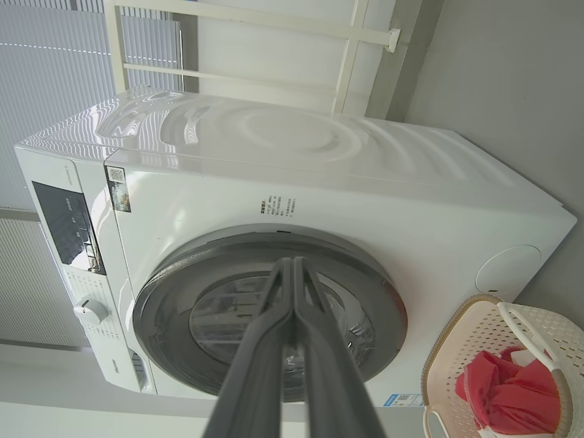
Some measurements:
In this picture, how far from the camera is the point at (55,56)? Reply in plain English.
The depth is 107 cm.
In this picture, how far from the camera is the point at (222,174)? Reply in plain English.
The depth is 40 cm.
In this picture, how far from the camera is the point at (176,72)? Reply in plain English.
The depth is 109 cm.
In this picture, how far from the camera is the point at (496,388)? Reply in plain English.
The depth is 41 cm.
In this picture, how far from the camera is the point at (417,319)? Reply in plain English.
The depth is 55 cm.
